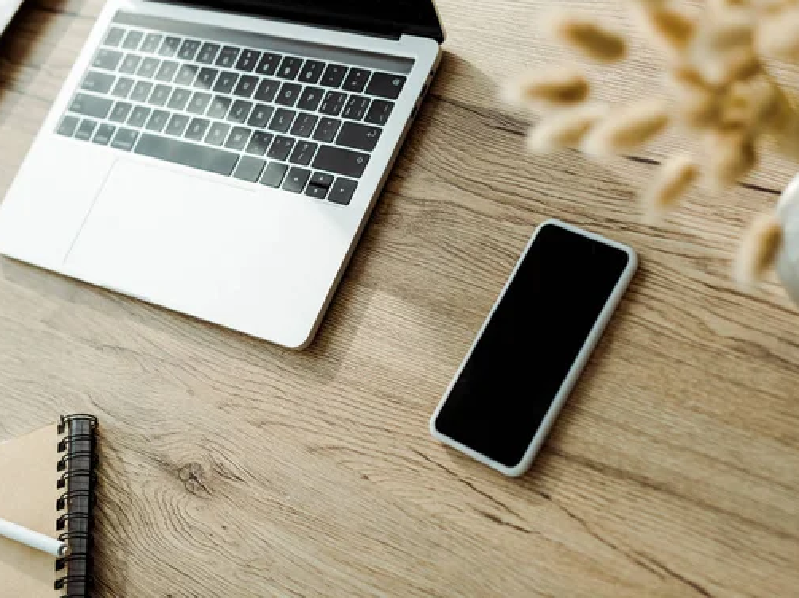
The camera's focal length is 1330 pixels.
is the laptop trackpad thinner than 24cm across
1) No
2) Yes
2
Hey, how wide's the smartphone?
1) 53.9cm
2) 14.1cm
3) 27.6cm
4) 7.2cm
4
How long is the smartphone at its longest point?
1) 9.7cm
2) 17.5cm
2
